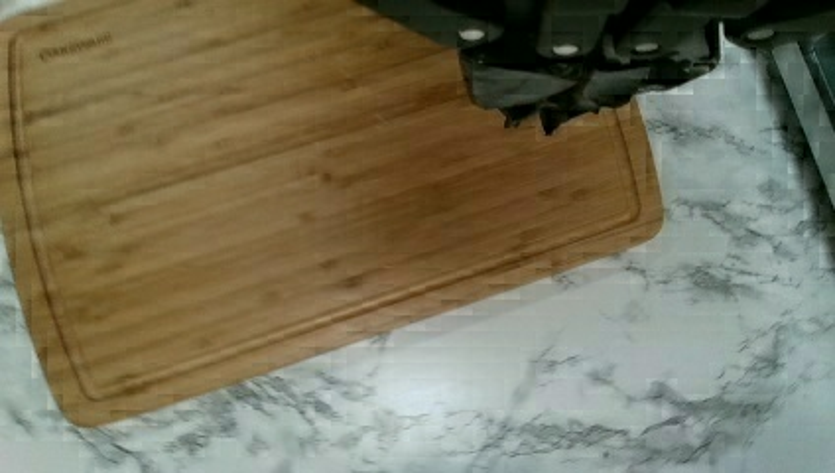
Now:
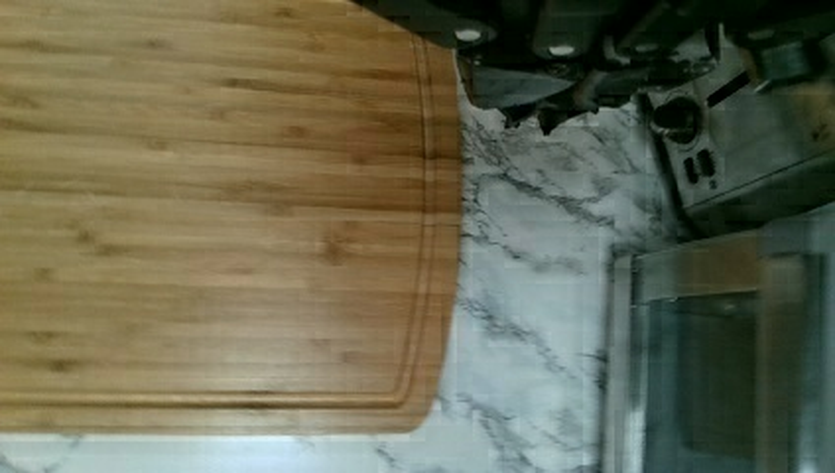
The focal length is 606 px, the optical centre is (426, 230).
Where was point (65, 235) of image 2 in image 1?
[311, 181]
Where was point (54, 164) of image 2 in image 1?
[276, 130]
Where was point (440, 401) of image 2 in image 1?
[661, 210]
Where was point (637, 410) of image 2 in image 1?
out of view
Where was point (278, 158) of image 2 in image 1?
[448, 59]
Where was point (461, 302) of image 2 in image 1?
[644, 125]
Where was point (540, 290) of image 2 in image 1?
[705, 92]
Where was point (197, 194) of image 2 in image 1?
[398, 111]
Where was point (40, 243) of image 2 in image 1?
[293, 194]
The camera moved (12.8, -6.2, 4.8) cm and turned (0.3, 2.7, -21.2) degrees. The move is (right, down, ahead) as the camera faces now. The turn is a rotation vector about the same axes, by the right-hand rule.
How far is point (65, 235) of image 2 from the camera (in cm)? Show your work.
Same point in image 1: (311, 181)
Lens distortion: small
Without the rotation = (311, 181) rotated by (-0.3, -2.7, 21.2) degrees = (307, 140)
Parallax in x = 307 - 65 = 242 px
Pixels from centre = 307 - 426 = -119 px
Depth = (focal length * move right - pixels from centre * move ahead) / parallax = (606 * 12.8 - (-119) * 4.8) / 242 = (7756.8 - (-571.2)) / 242 = 8328 / 242 = 34.4 cm
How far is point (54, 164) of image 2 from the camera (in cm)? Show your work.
Same point in image 1: (276, 130)
Lens distortion: small
Without the rotation = (276, 130) rotated by (-0.3, -2.7, 21.2) degrees = (293, 79)
Parallax in x = 293 - 54 = 239 px
Pixels from centre = 293 - 426 = -133 px
Depth = (focal length * move right - pixels from centre * move ahead) / parallax = (606 * 12.8 - (-133) * 4.8) / 239 = (7756.8 - (-638.4)) / 239 = 8395.2 / 239 = 35.1 cm
